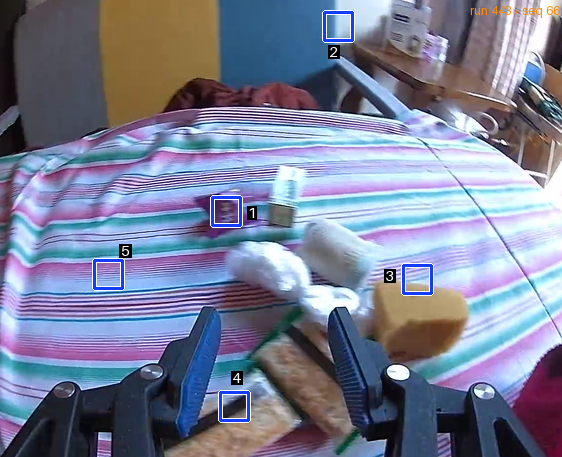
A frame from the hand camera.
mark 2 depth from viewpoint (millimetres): 1035
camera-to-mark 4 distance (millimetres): 175
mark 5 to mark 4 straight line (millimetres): 181
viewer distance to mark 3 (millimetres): 286
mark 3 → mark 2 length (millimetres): 1164
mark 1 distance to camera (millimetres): 299
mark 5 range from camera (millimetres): 263
